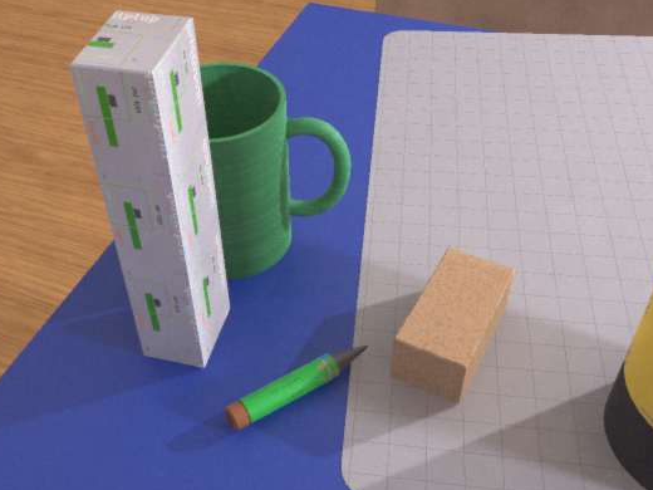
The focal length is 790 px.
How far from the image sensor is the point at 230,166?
42.5 centimetres

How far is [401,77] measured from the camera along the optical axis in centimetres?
64.6

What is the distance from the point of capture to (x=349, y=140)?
23.10 inches

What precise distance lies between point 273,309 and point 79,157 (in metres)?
1.665

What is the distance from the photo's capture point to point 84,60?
1.024 ft

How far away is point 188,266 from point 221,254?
51mm

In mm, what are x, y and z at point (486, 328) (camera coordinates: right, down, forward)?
(82, 43, 418)

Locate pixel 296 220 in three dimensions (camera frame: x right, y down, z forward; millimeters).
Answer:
(-20, -16, 524)

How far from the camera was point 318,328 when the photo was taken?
457 millimetres

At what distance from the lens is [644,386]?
363mm

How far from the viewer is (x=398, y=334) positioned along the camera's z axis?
0.412m

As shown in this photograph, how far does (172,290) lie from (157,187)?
6.8 cm

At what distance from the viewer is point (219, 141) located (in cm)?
41.3

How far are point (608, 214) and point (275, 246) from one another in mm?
216

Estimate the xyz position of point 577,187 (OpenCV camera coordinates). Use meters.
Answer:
(0.166, -0.038, 0.546)

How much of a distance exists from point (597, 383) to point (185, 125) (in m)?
0.254

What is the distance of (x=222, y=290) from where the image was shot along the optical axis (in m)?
0.446
